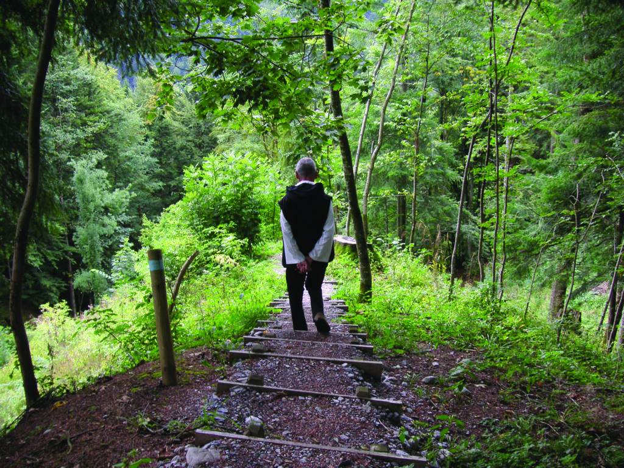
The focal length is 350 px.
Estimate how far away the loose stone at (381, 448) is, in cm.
241.8
